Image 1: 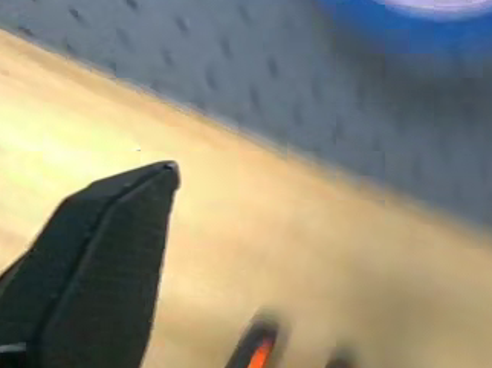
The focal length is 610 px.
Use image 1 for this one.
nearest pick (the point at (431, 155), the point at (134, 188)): the point at (134, 188)
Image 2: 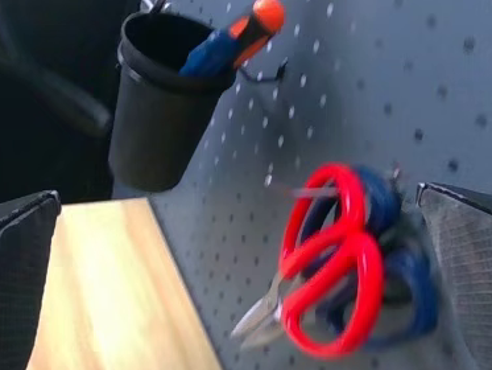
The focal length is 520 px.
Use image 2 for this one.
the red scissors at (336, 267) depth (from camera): 9.5 in
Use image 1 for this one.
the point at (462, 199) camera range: 12.7 in
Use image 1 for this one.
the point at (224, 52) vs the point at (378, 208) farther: the point at (378, 208)
